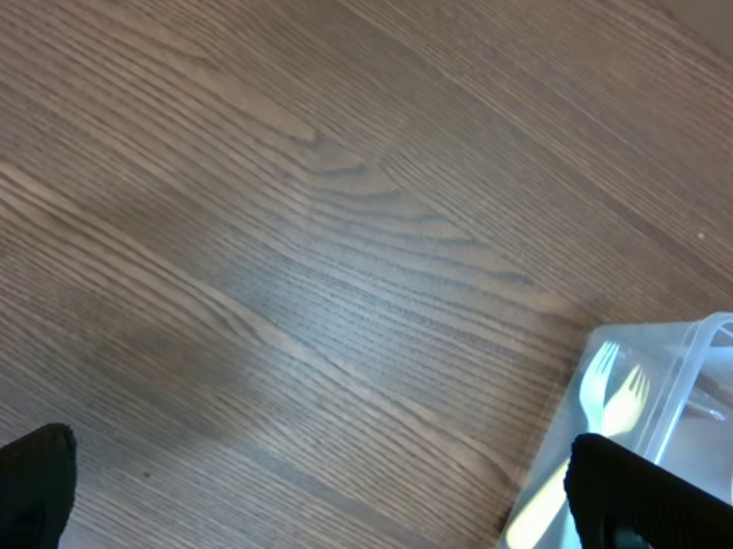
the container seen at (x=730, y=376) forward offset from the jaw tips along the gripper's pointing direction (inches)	8.2
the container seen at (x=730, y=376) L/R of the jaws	right
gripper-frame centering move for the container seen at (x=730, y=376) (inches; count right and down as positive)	(11.1, 5.7)
